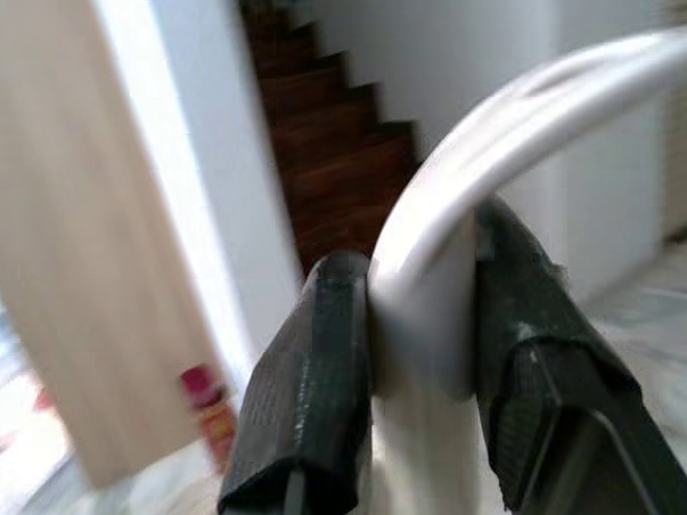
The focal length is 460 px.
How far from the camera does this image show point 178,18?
770 mm

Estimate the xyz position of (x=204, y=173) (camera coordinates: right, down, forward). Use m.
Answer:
(-0.246, -0.149, 0.819)

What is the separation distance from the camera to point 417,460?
8.8 centimetres

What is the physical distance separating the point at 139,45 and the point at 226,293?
49.3 centimetres

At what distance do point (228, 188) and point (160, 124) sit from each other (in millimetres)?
219

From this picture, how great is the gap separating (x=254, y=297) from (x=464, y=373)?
2.833ft

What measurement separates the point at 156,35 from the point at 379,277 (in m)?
0.842

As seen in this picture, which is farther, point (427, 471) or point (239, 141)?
point (239, 141)

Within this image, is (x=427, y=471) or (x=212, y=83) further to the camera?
(x=212, y=83)

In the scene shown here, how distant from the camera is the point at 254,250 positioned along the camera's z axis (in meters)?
0.892

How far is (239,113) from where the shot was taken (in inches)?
32.54

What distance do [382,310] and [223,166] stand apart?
811mm

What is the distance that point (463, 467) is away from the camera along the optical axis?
91 mm

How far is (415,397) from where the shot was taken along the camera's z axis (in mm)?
79

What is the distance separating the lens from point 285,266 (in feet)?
3.061

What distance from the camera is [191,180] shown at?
2.773 feet

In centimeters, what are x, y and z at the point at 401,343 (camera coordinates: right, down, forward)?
(0.9, 1.4, 7.3)

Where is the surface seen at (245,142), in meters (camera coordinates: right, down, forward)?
(-0.179, -0.210, 0.841)

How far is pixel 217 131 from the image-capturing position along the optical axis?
2.673 feet

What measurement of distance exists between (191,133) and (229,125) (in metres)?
0.067

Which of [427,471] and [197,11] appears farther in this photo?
[197,11]
